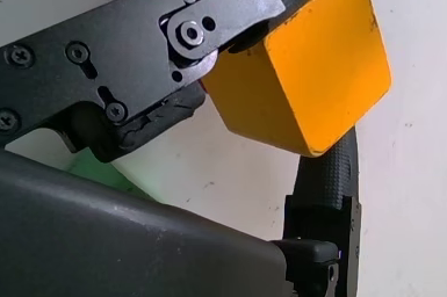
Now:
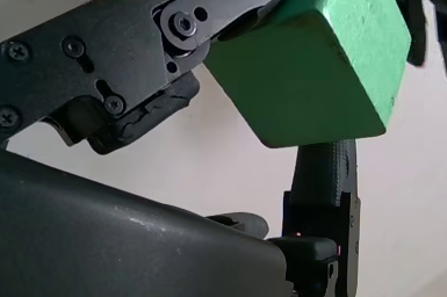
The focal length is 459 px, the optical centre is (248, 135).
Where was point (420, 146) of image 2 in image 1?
out of view
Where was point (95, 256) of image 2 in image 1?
on the gripper
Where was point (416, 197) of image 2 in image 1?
out of view
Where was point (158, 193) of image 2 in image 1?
out of view
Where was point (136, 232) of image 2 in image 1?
on the gripper
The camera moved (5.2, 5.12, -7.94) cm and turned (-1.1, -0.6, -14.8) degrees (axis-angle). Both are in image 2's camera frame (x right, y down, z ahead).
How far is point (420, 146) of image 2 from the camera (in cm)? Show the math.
Same point in image 1: out of view, so can't triangulate
Depth ≈ 51.8 cm
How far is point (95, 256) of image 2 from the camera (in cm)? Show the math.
Same point in image 1: it moves with the camera, so can't triangulate
Depth ≈ 6.0 cm
